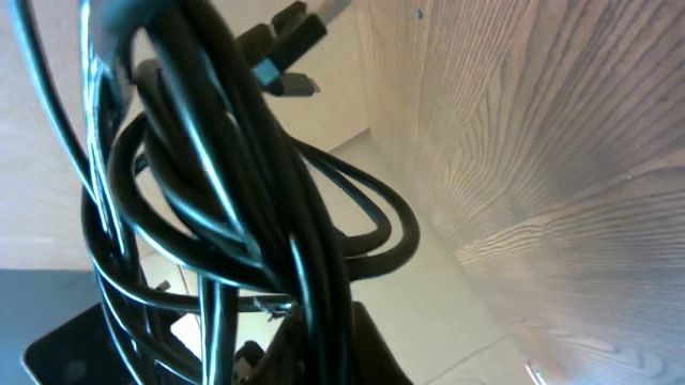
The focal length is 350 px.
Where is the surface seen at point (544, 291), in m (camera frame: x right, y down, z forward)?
(0.284, 0.140, 0.478)

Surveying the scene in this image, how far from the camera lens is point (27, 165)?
49.3cm

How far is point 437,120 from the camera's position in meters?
0.474

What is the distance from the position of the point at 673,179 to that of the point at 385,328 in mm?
750

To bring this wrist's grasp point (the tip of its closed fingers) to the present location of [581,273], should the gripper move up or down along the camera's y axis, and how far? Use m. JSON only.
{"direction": "down", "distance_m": 0.051}

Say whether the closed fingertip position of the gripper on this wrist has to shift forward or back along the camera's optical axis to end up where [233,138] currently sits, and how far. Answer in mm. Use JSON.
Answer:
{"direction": "back", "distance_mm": 23}

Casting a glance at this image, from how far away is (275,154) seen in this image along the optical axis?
7.4 centimetres

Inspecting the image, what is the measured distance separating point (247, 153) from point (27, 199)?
0.685m

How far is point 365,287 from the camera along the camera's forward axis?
0.896m

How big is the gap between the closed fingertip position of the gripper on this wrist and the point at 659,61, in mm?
204

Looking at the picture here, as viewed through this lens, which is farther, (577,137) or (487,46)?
(487,46)

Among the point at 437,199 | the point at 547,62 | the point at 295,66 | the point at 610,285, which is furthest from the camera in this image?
the point at 437,199

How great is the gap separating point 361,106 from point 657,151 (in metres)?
0.644

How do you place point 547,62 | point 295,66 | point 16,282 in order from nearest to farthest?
1. point 547,62
2. point 295,66
3. point 16,282

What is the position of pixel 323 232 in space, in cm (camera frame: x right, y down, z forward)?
(-0.4, 0.9, 7.7)

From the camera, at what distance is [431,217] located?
2.802 feet

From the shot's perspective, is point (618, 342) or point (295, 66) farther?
point (295, 66)

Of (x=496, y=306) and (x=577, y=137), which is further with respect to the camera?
(x=496, y=306)

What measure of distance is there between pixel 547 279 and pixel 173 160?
0.491 m

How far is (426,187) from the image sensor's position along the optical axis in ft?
2.431

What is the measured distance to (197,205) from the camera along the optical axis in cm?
8.0

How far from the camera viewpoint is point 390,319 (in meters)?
0.866

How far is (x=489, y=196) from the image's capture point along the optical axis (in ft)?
1.515

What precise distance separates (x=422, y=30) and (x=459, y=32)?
2.76 inches

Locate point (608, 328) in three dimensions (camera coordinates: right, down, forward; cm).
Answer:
(29.3, 15.1, 37.5)

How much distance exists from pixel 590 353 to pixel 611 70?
42.6 centimetres

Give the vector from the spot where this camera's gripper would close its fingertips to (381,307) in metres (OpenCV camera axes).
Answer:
(0.105, 0.260, 0.781)
